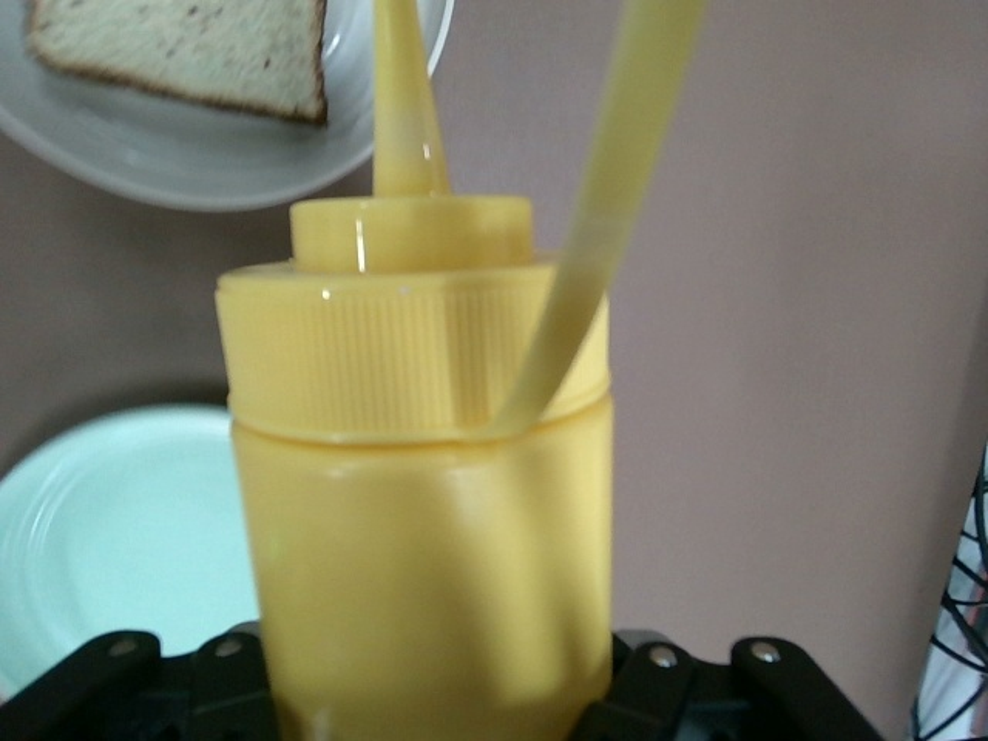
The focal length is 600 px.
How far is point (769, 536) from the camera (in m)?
0.396
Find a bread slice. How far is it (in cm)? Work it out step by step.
Pixel: (241, 54)
Edge pixels: (43, 62), (321, 62)
Size in the image = 321 - 43 = 278 px
Physical size ≈ 10.4 cm
Distance = focal length × physical size / size in the image = 600 × 10.4 / 278 = 22.4 cm
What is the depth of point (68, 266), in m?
0.260
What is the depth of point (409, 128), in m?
0.224
